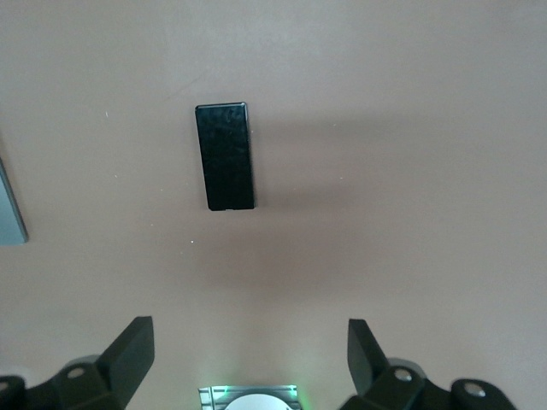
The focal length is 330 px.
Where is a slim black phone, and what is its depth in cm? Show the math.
Location: (223, 127)
Edge pixels: (220, 104), (229, 209)
Span in pixels = √((229 - 220)² + (209 - 104)²) = 105 px
Real span ≈ 15.5 cm
Depth = focal length × real span / span in pixels = 330 × 15.5 / 105 = 48.7 cm
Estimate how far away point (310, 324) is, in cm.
60.1
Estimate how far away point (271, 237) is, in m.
0.536
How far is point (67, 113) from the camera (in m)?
0.463
